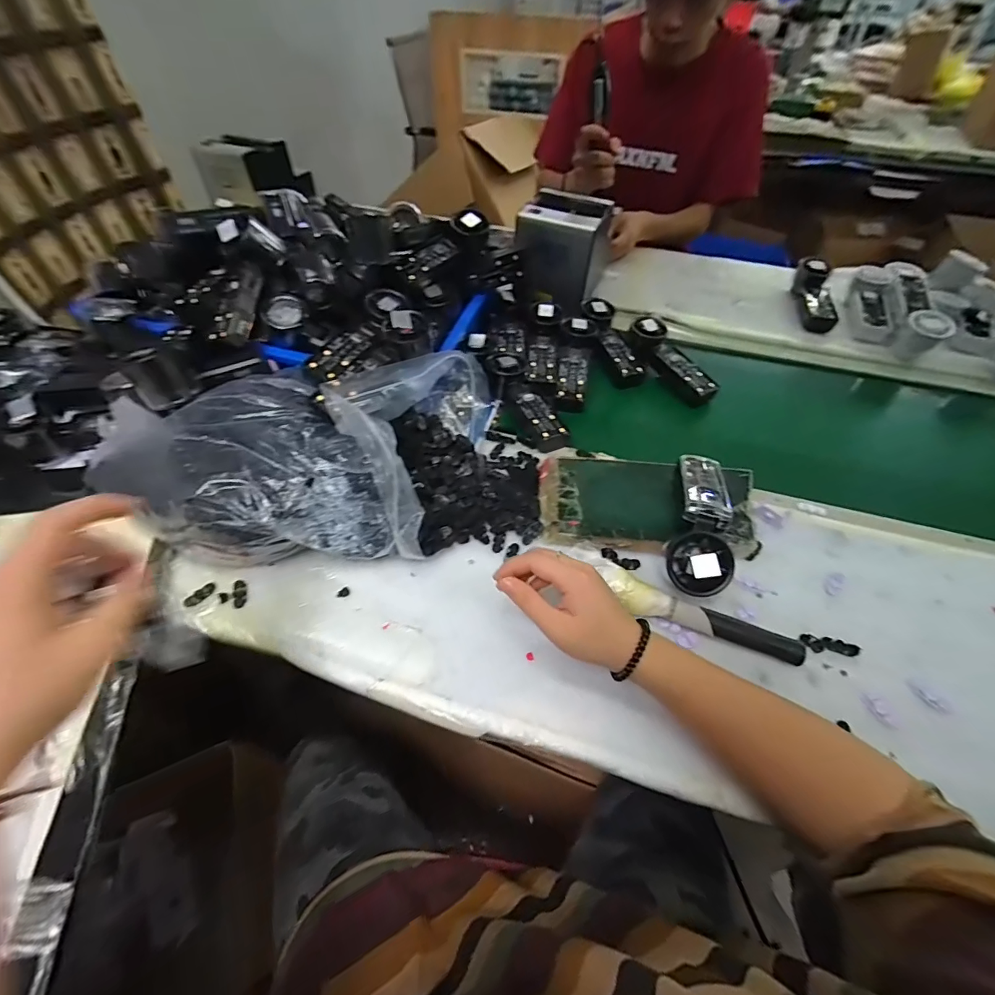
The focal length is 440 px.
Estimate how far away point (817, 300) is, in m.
0.749
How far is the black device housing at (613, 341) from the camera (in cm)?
68.6
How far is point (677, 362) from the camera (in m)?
0.648
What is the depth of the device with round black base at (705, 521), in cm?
44.5
